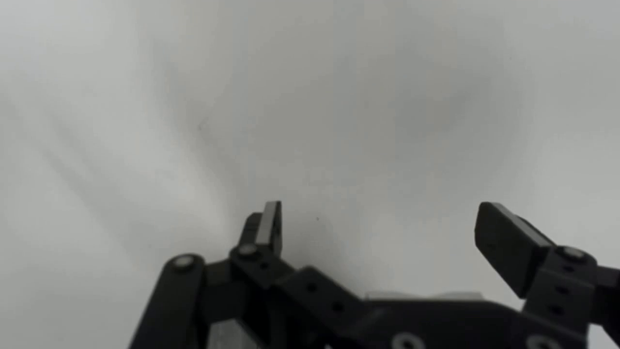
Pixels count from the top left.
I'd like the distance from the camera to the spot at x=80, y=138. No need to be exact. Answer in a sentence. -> The camera is separated from the spot at x=80, y=138 by 9 inches.
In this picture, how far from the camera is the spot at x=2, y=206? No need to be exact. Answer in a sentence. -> Seen from the camera, the spot at x=2, y=206 lies at a depth of 9 inches.
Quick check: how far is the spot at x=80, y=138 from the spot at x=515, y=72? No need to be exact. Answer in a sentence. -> The distance from the spot at x=80, y=138 to the spot at x=515, y=72 is 11 inches.
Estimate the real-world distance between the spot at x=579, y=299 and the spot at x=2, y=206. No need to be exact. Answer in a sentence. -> The actual distance between the spot at x=579, y=299 and the spot at x=2, y=206 is close to 12 inches.
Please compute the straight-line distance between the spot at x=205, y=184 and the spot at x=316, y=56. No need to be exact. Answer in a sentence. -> Going straight from the spot at x=205, y=184 to the spot at x=316, y=56 covers 4 inches.
